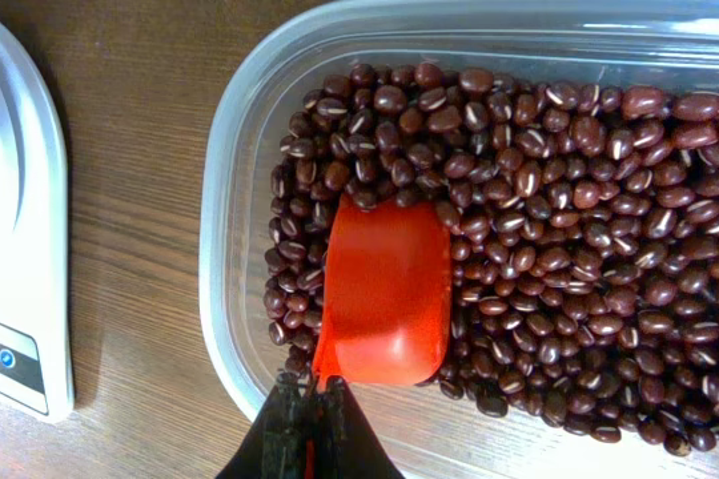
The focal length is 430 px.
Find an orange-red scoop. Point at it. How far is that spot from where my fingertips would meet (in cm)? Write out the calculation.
Where the fingertips would meet: pixel (317, 397), depth ≈ 9.5 cm
Orange-red scoop: pixel (385, 317), depth ≈ 10.6 cm
Ahead = object depth - fingertip depth = 10.6 - 9.5 = 1.1 cm
Right of the fingertips ≈ 1.7 cm
Down from the fingertips ≈ -1.6 cm
Distance = sqrt(ahead^2 + right^2 + down^2) = sqrt(1.1^2 + 1.7^2 + (-1.6)^2) = 2.6 cm
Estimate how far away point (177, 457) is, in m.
0.238
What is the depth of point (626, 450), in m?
0.155
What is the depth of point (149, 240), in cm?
21.7
